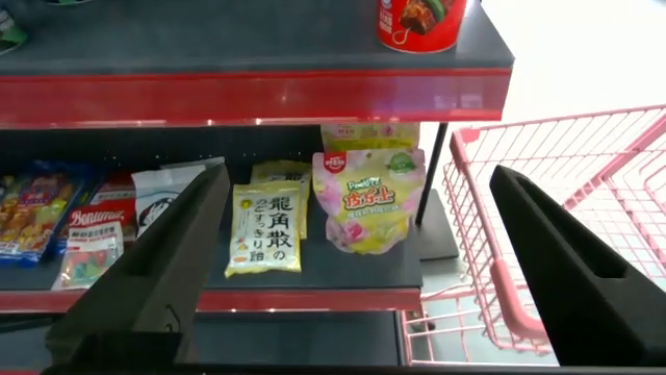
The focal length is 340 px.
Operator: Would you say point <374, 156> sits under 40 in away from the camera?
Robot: Yes
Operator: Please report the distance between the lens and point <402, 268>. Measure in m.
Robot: It's roughly 0.628 m from the lens.
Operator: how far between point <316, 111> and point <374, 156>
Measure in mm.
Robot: It's about 273 mm.
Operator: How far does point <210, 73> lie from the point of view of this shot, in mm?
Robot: Close to 258 mm.
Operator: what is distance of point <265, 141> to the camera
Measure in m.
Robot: The depth is 0.710 m.
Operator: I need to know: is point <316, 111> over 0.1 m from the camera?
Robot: Yes
